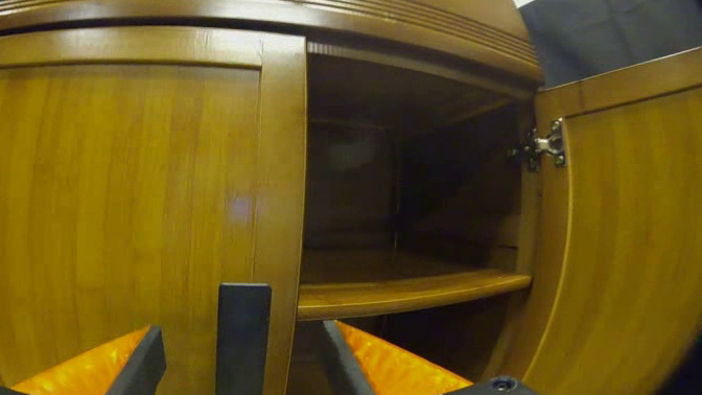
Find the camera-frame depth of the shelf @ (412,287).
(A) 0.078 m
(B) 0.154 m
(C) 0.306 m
(C)
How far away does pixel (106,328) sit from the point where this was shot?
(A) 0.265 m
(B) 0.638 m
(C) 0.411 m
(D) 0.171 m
(D)
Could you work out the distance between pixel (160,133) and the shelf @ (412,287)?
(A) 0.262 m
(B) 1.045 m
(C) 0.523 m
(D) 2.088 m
(A)
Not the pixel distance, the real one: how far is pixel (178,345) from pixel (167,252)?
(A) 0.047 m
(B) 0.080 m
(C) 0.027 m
(B)
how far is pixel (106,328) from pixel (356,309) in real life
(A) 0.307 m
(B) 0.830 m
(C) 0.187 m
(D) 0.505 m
(C)
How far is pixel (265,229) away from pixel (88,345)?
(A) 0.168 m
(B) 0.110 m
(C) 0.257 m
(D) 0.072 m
(A)
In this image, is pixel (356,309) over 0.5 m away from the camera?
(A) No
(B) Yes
(A)
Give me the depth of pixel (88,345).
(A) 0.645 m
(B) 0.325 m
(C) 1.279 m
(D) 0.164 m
(D)
